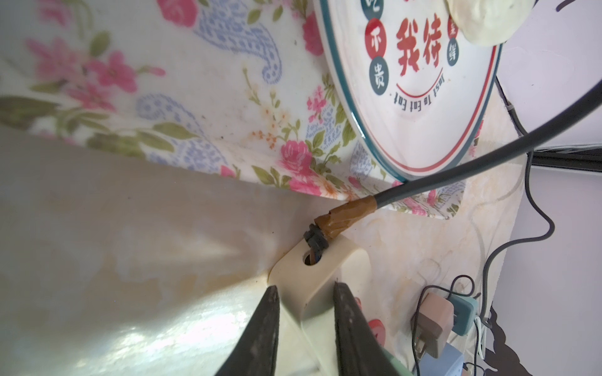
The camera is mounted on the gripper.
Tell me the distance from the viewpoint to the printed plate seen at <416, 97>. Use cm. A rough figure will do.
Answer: about 15cm
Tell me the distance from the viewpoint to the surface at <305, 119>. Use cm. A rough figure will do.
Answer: about 10cm
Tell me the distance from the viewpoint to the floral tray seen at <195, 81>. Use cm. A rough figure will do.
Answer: about 7cm
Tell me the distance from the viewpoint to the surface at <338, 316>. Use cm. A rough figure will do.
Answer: about 8cm
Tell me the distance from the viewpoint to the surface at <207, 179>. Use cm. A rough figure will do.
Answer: about 8cm
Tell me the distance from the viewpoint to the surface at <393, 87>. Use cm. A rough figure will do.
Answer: about 13cm
